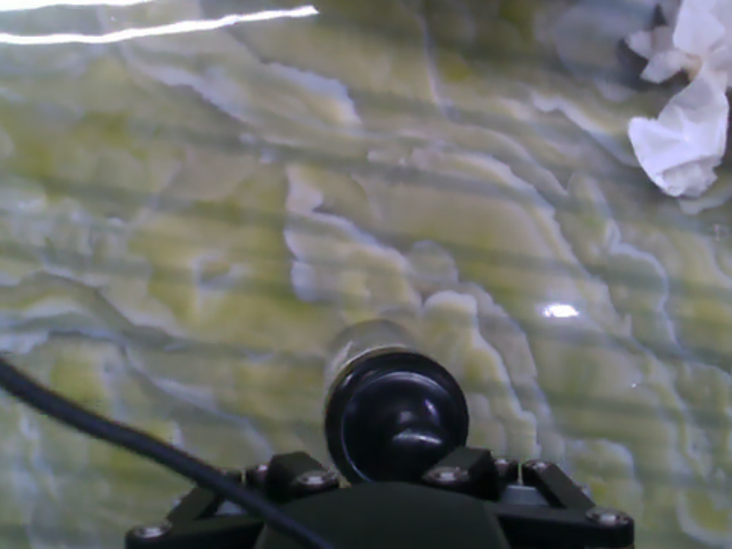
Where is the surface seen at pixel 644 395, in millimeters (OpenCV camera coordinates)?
(174, 76, 426)

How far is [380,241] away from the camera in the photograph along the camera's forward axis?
1.340ft

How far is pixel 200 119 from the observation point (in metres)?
0.395

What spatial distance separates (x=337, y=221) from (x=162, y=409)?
0.491ft

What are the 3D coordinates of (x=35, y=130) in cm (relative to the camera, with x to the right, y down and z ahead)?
(-18.2, -8.0, 39.0)

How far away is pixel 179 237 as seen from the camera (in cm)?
40.1

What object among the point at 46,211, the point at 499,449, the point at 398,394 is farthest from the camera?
the point at 499,449

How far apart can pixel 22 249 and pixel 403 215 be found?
21.6cm

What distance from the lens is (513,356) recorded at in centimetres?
41.9

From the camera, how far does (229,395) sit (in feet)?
1.345

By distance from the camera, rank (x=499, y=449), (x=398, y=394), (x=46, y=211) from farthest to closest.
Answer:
1. (x=499, y=449)
2. (x=46, y=211)
3. (x=398, y=394)

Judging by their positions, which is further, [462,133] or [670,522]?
[670,522]

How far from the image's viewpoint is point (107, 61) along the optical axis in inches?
15.32

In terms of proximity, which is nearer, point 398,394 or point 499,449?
point 398,394

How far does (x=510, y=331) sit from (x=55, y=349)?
26.5 centimetres

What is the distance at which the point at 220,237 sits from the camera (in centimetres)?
40.2

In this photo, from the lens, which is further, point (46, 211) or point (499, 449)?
point (499, 449)

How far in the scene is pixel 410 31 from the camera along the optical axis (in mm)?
399

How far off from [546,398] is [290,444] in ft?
0.521

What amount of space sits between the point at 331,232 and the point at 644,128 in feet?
0.619

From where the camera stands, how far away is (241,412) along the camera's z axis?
411 mm

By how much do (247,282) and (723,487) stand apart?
32.6 centimetres

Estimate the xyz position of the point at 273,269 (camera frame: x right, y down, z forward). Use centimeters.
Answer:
(-5.4, -0.3, 40.6)
